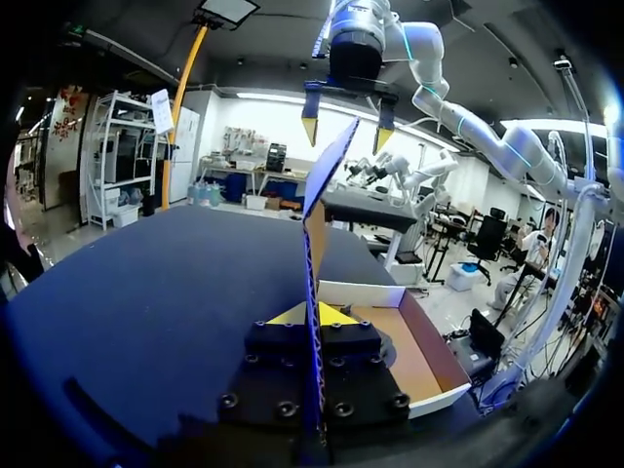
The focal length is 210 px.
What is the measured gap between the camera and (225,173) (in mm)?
4146

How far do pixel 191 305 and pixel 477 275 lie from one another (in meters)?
2.819

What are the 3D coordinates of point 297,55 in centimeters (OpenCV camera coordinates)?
(-31.7, -350.9, 304.9)

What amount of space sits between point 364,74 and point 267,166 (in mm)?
4223

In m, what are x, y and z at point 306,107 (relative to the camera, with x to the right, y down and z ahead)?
(-0.009, -0.161, 0.240)

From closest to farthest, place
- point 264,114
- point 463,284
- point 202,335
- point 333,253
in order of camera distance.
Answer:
point 202,335 → point 333,253 → point 463,284 → point 264,114

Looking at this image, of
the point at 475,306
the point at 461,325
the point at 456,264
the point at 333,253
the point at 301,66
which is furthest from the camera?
the point at 301,66

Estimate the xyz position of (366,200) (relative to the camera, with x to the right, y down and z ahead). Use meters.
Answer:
(0.468, -0.256, 1.785)

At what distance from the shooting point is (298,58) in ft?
10.533

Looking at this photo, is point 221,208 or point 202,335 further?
point 221,208

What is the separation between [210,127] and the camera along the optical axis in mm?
3953

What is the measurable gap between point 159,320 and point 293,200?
4325 millimetres

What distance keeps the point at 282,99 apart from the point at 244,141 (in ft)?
4.398

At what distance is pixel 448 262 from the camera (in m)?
2.872

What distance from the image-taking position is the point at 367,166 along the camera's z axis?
2097 mm

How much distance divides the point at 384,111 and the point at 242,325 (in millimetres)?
330

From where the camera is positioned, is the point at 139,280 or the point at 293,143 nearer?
the point at 139,280

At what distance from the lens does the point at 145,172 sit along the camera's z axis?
2493 mm

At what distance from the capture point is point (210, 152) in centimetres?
428.2

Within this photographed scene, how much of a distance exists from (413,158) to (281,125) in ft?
11.103

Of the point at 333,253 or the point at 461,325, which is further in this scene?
the point at 461,325

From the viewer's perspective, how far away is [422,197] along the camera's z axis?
1906 millimetres

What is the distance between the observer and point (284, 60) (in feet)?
10.904
